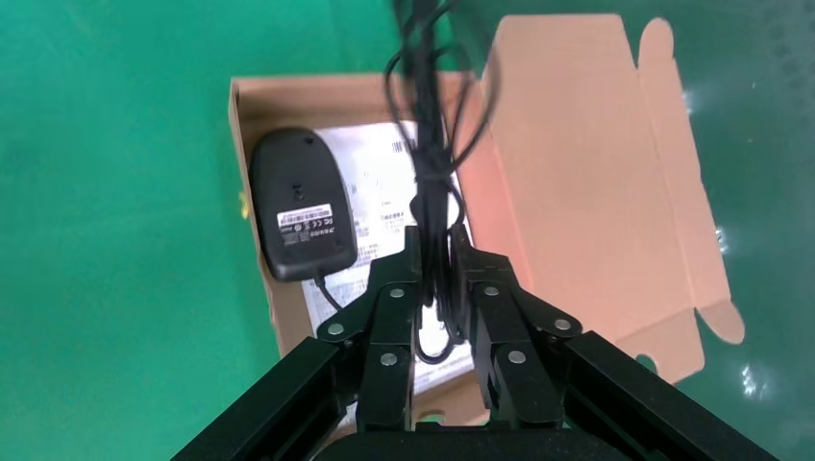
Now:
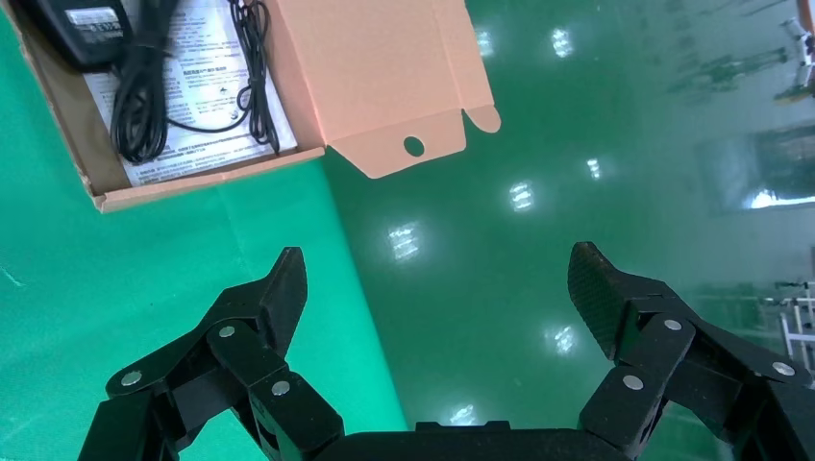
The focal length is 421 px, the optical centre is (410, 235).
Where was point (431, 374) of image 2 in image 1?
out of view
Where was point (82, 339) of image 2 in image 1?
out of view
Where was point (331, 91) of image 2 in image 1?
hidden
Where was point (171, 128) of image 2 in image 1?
hidden
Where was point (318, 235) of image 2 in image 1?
hidden
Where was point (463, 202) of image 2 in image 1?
hidden
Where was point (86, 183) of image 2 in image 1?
hidden
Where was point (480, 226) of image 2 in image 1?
hidden
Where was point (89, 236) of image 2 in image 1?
out of view
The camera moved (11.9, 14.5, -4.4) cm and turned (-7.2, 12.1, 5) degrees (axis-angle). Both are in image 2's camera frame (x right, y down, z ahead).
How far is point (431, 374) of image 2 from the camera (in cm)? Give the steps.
In image 1: out of view, so can't triangulate
Depth ≈ 50.3 cm
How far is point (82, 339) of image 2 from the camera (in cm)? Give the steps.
In image 1: out of view, so can't triangulate
Depth ≈ 30.4 cm
